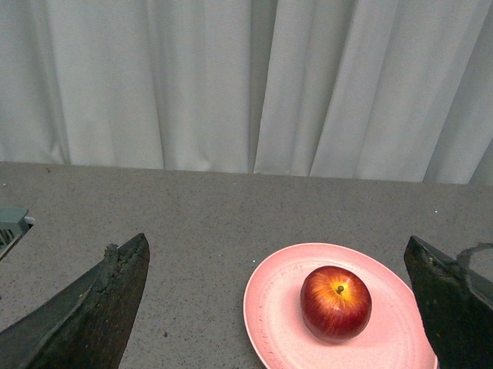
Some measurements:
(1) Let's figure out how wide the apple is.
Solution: Just about 3.0 inches.
